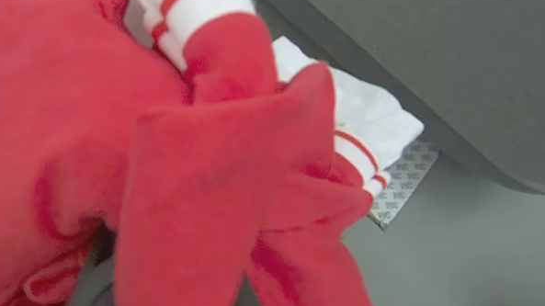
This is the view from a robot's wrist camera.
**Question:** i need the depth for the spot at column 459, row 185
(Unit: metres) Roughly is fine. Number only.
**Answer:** 0.57

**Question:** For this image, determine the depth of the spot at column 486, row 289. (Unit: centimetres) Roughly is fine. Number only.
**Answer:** 54

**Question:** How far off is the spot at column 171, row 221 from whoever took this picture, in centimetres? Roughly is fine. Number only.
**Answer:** 7

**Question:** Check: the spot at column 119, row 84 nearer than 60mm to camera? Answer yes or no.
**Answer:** no

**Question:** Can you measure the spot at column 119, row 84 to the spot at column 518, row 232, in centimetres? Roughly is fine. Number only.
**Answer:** 58

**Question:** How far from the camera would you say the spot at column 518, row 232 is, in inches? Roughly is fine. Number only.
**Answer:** 23

